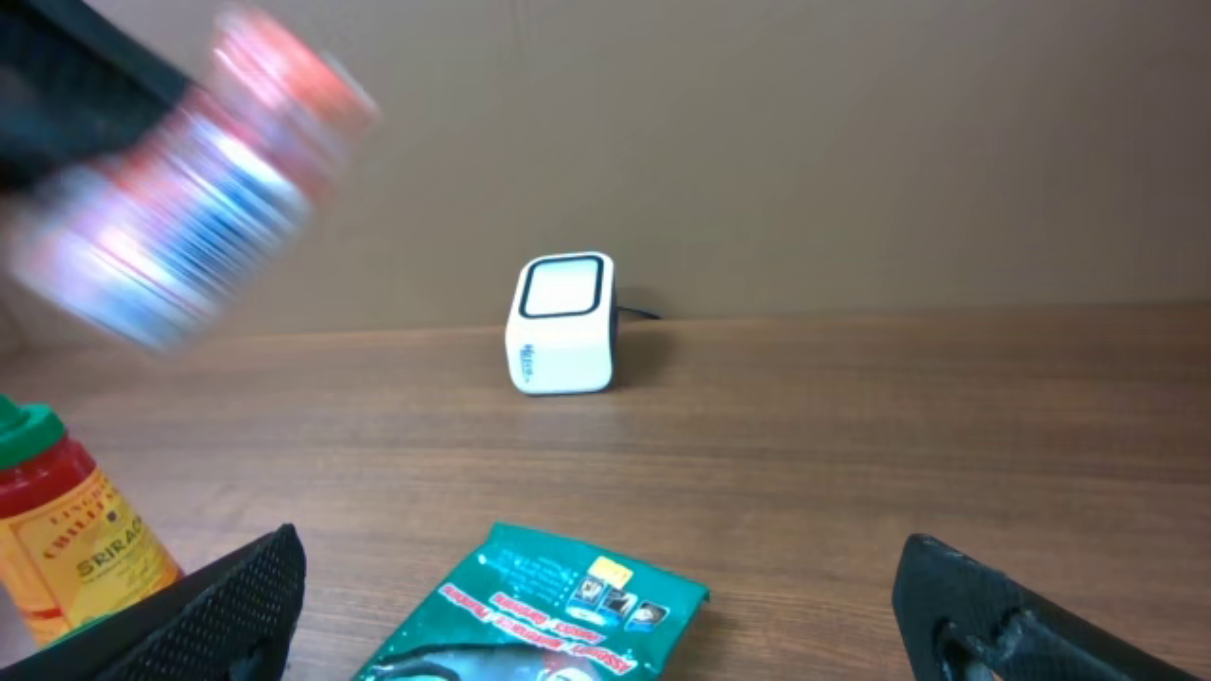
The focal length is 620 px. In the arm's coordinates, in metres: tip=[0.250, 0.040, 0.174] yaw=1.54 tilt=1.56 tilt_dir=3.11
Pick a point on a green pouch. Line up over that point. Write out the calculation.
Green pouch: pixel (549, 611)
Where the gripper would land: below the image
Gap right in the image ≈ -0.046 m
Gap up in the image ≈ 0.144 m
Image right, in the arm's axes = (cos(yaw), sin(yaw)) = (cos(1.54), sin(1.54)) = (0.031, 1.000)
Image up, in the arm's axes = (-sin(yaw), cos(yaw)) = (-1.000, 0.031)
Move = gap right · image right + gap up · image up = -0.046 · (0.031, 1.000) + 0.144 · (-1.000, 0.031) = (-0.145, -0.042) m
Goal = tip + move = (0.250, 0.040) + (-0.145, -0.042) = (0.105, -0.002) m
Distance to move = √((-0.145)² + (-0.042)²) = 0.151 m
Lined up before moving (within 0.02 m)? 0.151 ≥ 0.02, so no
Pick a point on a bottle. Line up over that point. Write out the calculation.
Bottle: pixel (86, 560)
Where the gripper would land: below the image
Gap right in the image ≈ -0.243 m
Gap up in the image ≈ 0.132 m
Image right, in the arm's axes = (cos(yaw), sin(yaw)) = (cos(1.54), sin(1.54)) = (0.031, 1.000)
Image up, in the arm's axes = (-sin(yaw), cos(yaw)) = (-1.000, 0.031)
Move = gap right · image right + gap up · image up = -0.243 · (0.031, 1.000) + 0.132 · (-1.000, 0.031) = (-0.140, -0.239) m
Goal = tip + move = (0.250, 0.040) + (-0.140, -0.239) = (0.110, -0.199) m
Distance to move = √((-0.140)² + (-0.239)²) = 0.277 m
Lined up before moving (within 0.02 m)? 0.277 ≥ 0.02, so no
